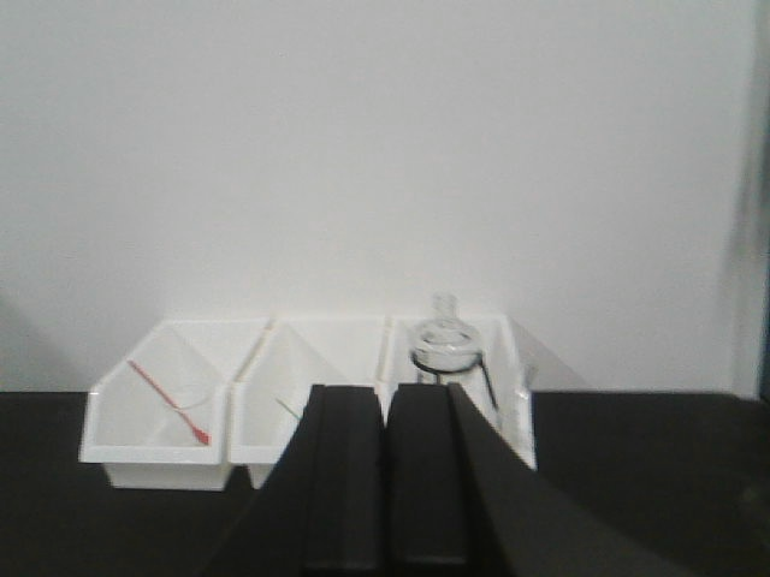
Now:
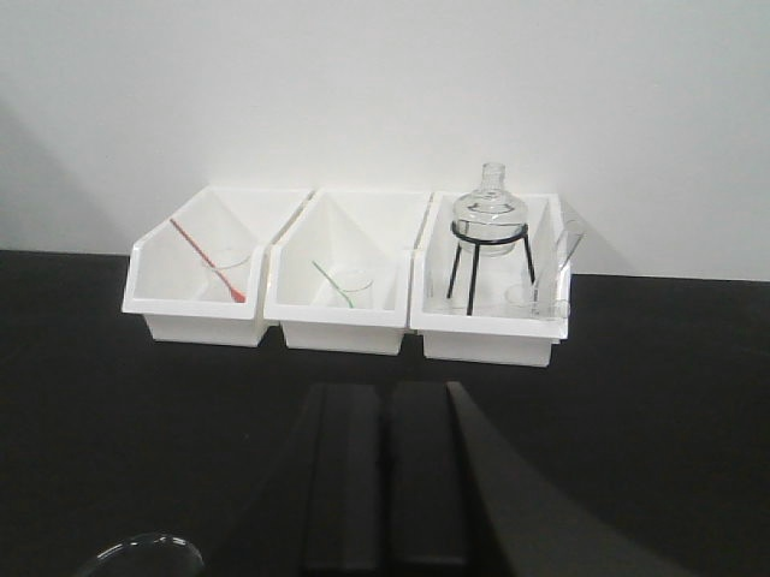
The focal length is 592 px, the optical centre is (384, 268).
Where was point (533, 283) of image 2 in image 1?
[495, 410]
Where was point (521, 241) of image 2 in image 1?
[479, 367]
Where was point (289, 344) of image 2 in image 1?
[255, 485]
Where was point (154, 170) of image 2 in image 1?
[114, 307]
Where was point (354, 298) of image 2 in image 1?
hidden
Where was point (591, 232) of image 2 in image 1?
[540, 347]
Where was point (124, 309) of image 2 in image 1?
[83, 459]
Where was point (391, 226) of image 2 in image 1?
[352, 351]
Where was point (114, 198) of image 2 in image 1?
[71, 337]
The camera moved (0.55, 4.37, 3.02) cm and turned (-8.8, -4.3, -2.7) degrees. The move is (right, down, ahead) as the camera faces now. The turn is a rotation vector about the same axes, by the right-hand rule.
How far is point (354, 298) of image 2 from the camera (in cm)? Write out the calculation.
Same point in image 1: hidden, so can't triangulate
Depth by eye ≈ 66.5 cm
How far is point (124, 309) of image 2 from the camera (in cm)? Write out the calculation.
Same point in image 1: (83, 459)
Lens distortion: small
Without the rotation = (83, 459) rotated by (8.8, 4.3, 2.7) degrees = (140, 346)
Shift in y = 346 - 309 = 37 px
Pixels from centre = 346 - 268 = 78 px
Depth = (focal length · move down - pixels from centre · move ahead) / shift = (592 · 4.37 - 78 · 3.02) / 37 = (2587.04 - 235.56) / 37 = 2351.48 / 37 = 63.6 cm
